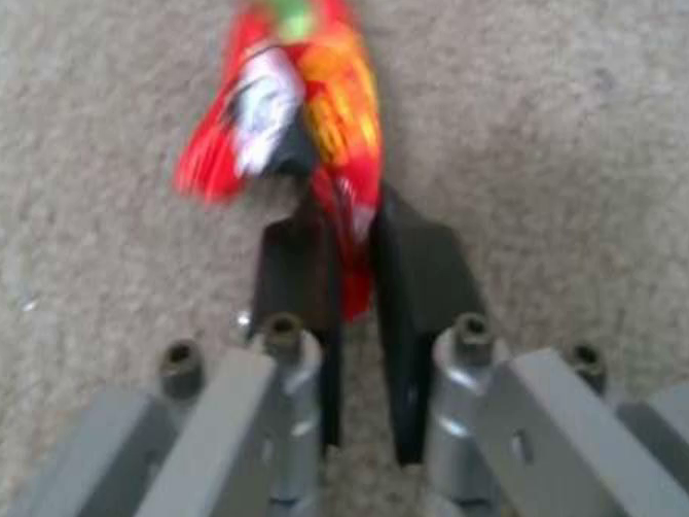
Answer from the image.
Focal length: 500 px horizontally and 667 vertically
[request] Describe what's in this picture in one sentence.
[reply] A gripper with black fingers and grey linkages is holding a crumpled, shiny red and yellow wrapper over a beige, carpet-like surface.
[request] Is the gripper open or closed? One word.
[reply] Closed
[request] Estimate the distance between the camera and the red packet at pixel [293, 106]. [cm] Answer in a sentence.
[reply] The camera sees the red packet at pixel [293, 106] at a depth of 11.5 cm.
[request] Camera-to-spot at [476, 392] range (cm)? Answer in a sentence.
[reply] The camera is separated from the spot at [476, 392] by 8.5 cm.
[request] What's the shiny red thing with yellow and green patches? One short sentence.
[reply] It looks like a crumpled wrapper or packet.
